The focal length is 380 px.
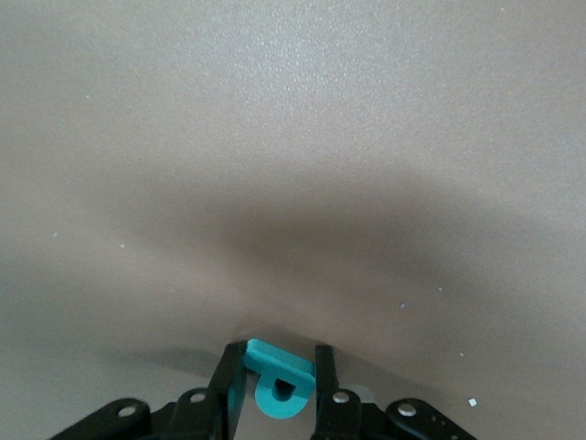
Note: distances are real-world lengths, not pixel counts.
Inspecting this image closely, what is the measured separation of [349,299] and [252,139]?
71 millimetres

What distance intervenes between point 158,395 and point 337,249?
3.95 inches

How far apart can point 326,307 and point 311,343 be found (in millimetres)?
17

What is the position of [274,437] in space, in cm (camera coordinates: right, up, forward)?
(-0.8, -9.5, 16.5)

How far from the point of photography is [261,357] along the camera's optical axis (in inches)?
5.78

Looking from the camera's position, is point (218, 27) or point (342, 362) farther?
point (342, 362)

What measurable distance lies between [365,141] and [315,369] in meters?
0.085

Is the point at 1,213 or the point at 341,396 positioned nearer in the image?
the point at 341,396

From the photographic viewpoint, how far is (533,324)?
0.146m

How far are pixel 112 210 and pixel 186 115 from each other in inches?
1.85

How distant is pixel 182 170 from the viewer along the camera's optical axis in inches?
5.64

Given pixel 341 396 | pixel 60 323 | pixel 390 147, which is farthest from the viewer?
pixel 60 323

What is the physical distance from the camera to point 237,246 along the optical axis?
148 mm

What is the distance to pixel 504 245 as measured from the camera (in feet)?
0.460

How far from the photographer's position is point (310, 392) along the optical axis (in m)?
0.148

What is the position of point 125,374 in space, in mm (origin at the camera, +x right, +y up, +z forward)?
(-71, -66, 164)

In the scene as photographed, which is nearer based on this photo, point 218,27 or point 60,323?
point 218,27

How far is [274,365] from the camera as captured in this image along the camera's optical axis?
146mm

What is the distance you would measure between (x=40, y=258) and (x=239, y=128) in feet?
0.319

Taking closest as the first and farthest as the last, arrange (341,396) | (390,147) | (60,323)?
(341,396), (390,147), (60,323)

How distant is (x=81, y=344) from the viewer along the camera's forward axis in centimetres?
16.2

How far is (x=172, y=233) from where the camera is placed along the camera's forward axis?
14.9 cm

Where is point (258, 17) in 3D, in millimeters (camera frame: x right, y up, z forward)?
(-12, 69, 130)
